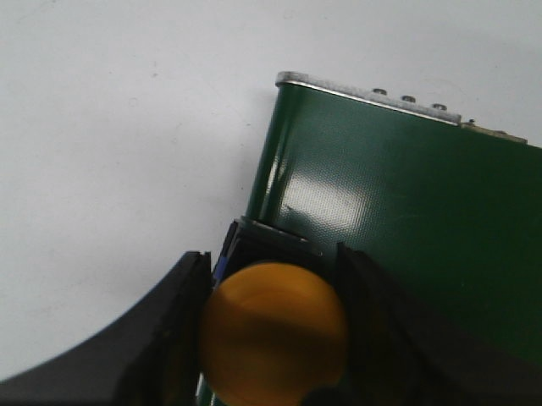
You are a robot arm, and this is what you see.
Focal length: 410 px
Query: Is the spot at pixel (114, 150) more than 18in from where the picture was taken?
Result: No
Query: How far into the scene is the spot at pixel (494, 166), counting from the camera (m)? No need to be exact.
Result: Looks like 0.18m.
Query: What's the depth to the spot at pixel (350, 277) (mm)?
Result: Depth: 117mm.
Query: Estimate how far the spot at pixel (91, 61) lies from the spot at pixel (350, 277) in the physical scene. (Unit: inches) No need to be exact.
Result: Roughly 8in in a straight line.
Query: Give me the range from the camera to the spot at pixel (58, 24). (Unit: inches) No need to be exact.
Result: Maybe 10in.
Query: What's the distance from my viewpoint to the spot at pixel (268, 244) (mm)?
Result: Estimated at 146mm.
